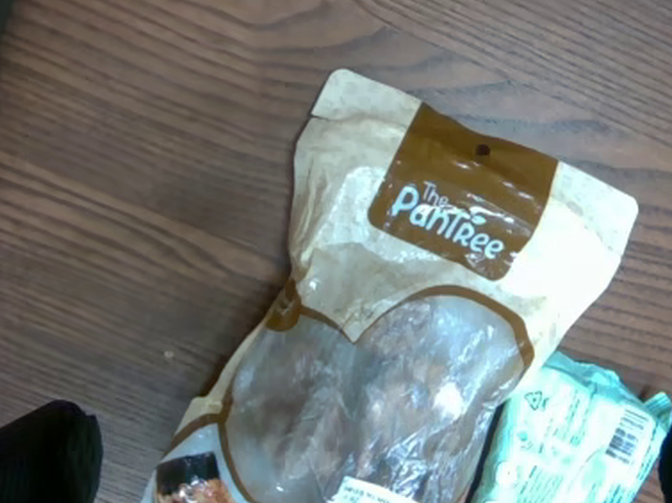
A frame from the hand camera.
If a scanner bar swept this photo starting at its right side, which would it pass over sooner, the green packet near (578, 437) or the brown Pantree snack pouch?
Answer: the green packet
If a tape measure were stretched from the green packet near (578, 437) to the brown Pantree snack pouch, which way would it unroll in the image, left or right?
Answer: left
